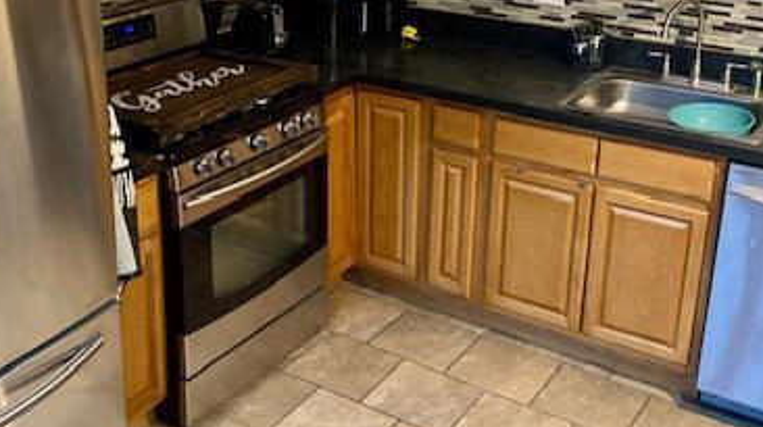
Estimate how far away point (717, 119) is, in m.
3.172
